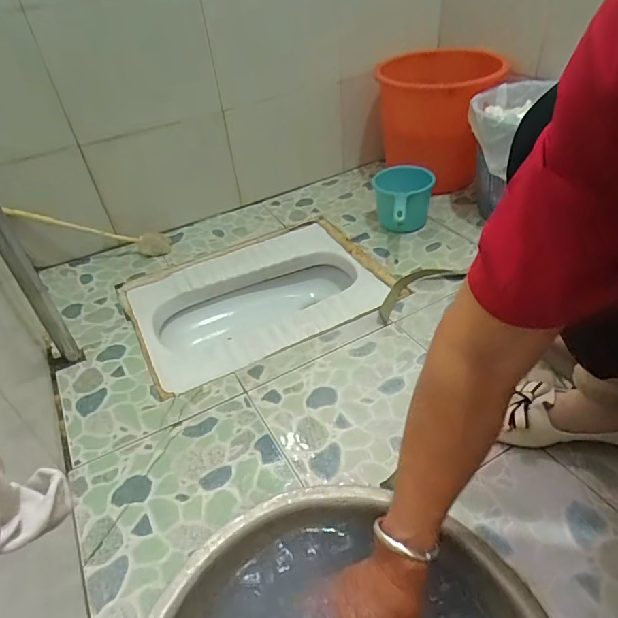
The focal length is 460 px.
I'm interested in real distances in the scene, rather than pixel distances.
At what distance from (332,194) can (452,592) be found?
3.327 ft

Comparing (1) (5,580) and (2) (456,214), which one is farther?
(2) (456,214)

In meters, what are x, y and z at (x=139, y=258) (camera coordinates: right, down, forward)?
(-0.404, -0.120, 1.094)

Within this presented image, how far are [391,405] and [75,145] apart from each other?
985 millimetres

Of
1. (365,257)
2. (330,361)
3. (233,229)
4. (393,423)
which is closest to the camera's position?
(393,423)

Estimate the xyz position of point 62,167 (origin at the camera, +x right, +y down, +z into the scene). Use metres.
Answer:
(-0.664, -0.383, 1.236)

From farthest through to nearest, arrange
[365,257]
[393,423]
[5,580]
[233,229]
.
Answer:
[233,229] > [365,257] > [393,423] > [5,580]

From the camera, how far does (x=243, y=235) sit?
3.755ft

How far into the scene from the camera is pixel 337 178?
4.337 feet

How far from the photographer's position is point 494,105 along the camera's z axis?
3.304ft

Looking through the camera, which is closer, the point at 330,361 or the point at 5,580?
the point at 5,580

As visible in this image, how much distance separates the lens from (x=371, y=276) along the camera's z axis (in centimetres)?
98.8

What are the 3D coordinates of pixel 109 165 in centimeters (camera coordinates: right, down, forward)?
(-53.9, -39.0, 123.9)

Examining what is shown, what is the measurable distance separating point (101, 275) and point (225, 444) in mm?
592

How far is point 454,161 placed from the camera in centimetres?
115.6

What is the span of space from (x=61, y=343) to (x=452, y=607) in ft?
2.40

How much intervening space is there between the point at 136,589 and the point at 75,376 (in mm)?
411

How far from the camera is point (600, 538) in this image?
0.52m

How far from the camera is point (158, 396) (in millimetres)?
760

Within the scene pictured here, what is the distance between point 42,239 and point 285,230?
1.849 feet

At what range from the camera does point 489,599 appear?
41.3 centimetres

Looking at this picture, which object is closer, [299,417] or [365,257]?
[299,417]

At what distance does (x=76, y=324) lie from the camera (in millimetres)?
922
